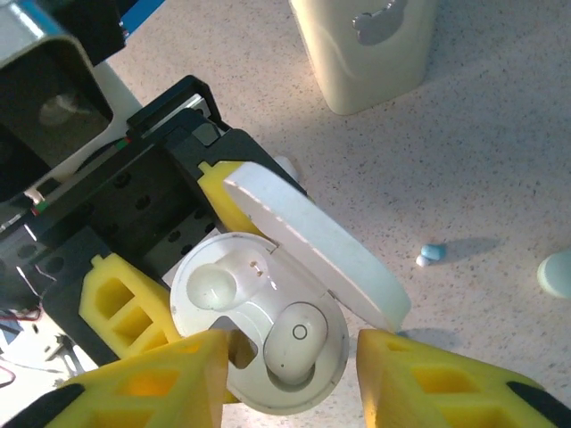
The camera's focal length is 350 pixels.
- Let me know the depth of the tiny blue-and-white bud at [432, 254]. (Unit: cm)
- Roughly 33.3 cm.
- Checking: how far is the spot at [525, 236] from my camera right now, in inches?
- I'd estimate 12.8 in.
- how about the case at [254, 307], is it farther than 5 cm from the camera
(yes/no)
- yes
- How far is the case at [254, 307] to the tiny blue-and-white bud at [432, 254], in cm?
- Best guess: 27.3 cm.
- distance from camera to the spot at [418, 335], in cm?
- It's 32.7 cm away.
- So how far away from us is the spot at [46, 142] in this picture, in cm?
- 8.9 cm.
